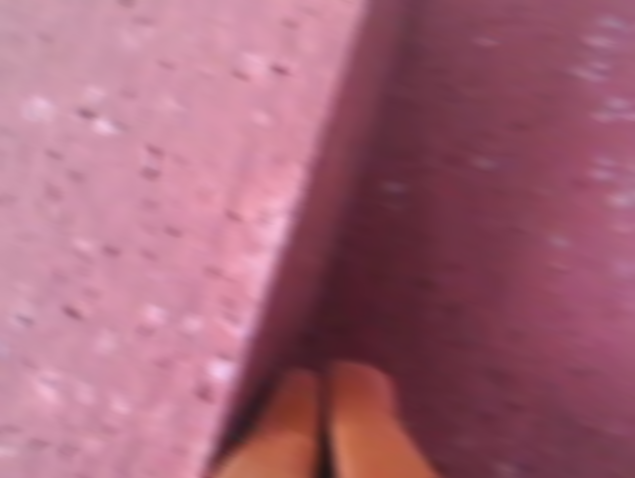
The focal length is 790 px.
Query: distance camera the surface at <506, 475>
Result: About 13.7 centimetres from the camera.
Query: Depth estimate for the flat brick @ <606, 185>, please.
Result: I'd estimate 14.0 centimetres.
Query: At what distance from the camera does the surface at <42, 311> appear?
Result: Roughly 10.1 centimetres from the viewpoint.
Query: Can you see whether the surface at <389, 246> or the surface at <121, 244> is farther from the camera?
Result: The surface at <389, 246>, by depth.
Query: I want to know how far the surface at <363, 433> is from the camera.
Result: Roughly 9.5 centimetres.
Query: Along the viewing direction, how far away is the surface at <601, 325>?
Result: That's 13.8 centimetres.
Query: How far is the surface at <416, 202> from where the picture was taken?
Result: Roughly 14.4 centimetres from the viewpoint.
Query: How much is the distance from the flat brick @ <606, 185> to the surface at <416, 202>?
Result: approx 3.4 centimetres
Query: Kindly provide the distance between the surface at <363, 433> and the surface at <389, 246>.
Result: The distance is about 5.4 centimetres.
